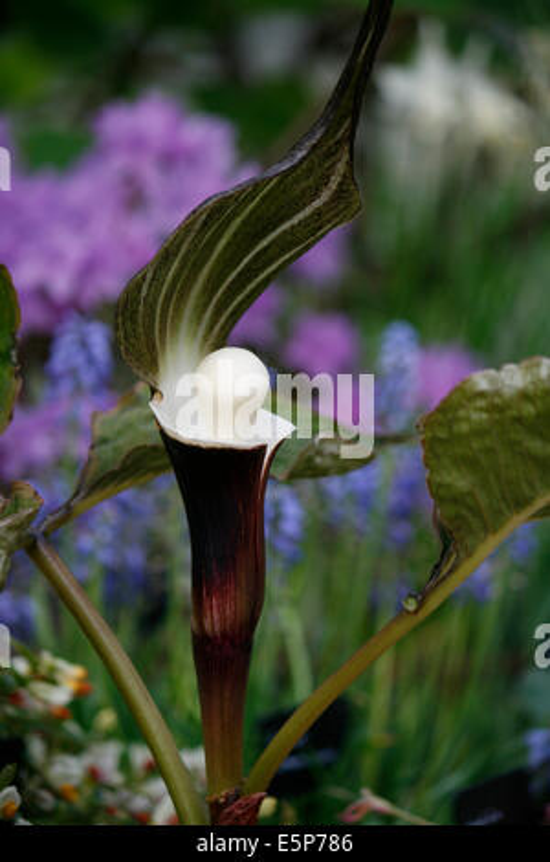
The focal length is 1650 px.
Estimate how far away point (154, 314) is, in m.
0.488
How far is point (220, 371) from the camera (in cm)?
48.5
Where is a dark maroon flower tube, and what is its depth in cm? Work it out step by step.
Position in the image: (224, 587)
Edge pixels: (220, 448), (228, 796)
Apparent size = sqrt((228 - 220)^2 + (796 - 448)^2) = 348 px
Physical size: about 10.4 cm
Depth = focal length * physical size / apparent size = 1650 * 10.4 / 348 = 49.3 cm
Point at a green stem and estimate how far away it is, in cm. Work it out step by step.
Position in the image: (125, 683)
Edge pixels: (41, 536), (206, 822)
Apparent size = sqrt((206 - 41)^2 + (822 - 536)^2) = 330 px
Physical size: about 10.1 cm
Depth = focal length * physical size / apparent size = 1650 * 10.1 / 330 = 50.5 cm
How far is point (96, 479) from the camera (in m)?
0.528
